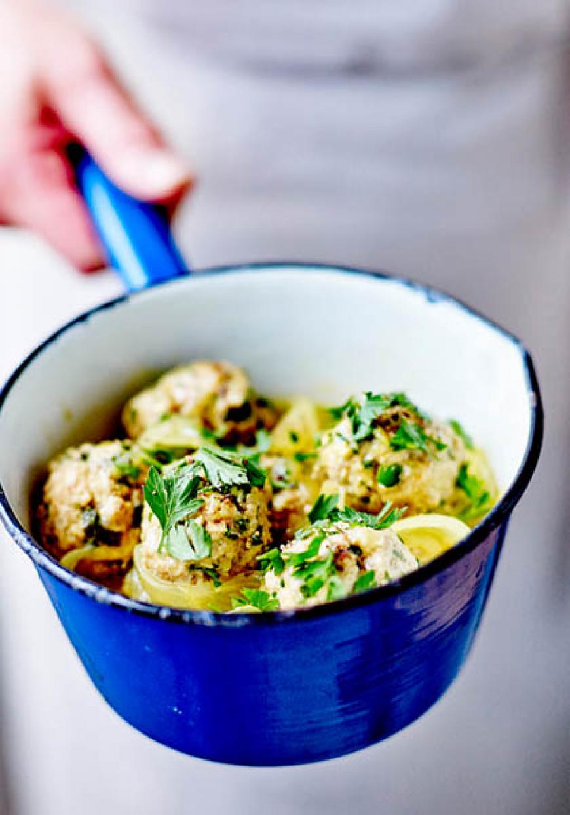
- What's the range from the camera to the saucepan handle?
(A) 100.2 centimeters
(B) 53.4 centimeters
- B
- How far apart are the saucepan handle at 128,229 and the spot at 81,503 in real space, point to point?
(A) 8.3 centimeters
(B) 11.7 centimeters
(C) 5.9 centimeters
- B
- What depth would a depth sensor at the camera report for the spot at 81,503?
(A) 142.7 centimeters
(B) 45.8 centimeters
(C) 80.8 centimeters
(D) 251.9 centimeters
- B
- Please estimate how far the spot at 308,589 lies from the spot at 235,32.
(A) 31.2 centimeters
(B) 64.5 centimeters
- A
